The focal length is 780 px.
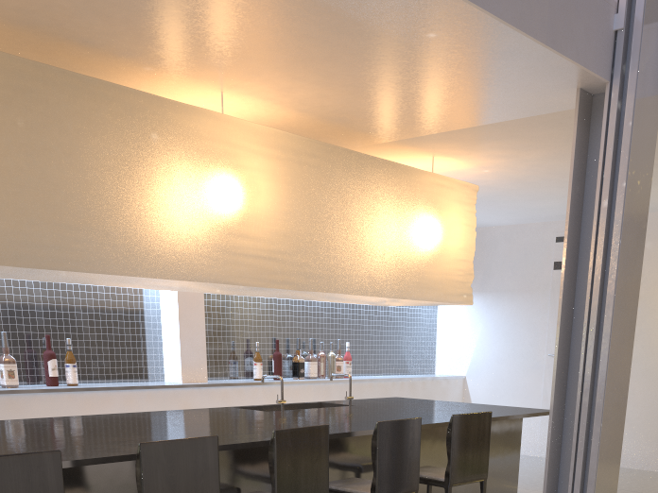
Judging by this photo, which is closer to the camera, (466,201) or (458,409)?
(458,409)

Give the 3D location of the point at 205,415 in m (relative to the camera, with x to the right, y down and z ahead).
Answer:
(-0.40, 0.50, 2.52)

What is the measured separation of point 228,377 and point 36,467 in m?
2.36

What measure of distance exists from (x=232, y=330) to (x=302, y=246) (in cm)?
134

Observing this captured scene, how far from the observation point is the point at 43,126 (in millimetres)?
1988

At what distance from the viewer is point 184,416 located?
2481 millimetres

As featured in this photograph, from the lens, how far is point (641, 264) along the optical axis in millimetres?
2187

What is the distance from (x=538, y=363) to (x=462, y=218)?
1559 millimetres

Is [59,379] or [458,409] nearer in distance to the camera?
[458,409]

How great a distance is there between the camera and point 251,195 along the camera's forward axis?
239 centimetres

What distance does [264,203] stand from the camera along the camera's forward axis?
2.43 meters

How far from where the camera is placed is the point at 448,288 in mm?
3024

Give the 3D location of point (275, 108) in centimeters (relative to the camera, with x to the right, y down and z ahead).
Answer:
(-14, -35, 253)

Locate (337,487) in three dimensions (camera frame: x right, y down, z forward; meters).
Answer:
(0.01, 0.61, 2.07)

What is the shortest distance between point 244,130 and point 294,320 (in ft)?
5.73

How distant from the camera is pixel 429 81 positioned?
2242 mm

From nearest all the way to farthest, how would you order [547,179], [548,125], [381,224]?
[548,125]
[381,224]
[547,179]

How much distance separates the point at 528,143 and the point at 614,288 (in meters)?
0.83

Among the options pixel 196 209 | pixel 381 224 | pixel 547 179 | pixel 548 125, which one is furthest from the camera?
pixel 547 179

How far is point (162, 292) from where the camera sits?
11.4 feet

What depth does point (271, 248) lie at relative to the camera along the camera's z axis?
243 centimetres

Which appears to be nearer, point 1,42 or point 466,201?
point 1,42

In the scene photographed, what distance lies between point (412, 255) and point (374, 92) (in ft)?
2.25
